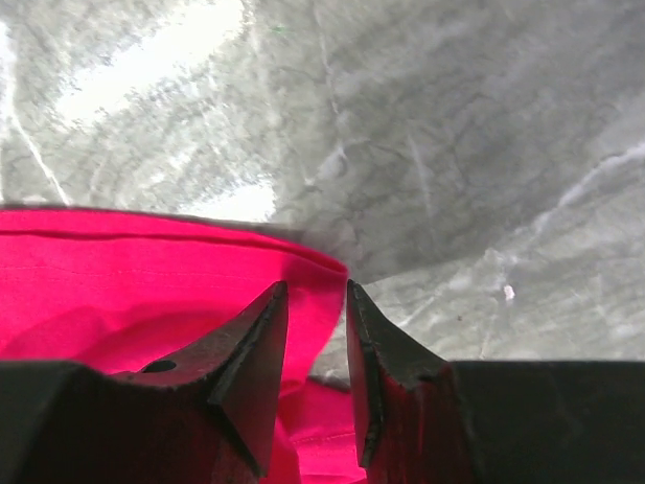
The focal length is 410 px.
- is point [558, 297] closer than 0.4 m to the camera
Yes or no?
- Yes
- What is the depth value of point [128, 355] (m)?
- 0.171 m
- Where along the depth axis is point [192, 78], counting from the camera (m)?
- 0.118 m
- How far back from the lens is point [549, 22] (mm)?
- 103 mm
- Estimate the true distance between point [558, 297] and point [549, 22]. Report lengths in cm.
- 9.7 cm
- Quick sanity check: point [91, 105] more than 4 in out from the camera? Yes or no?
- Yes
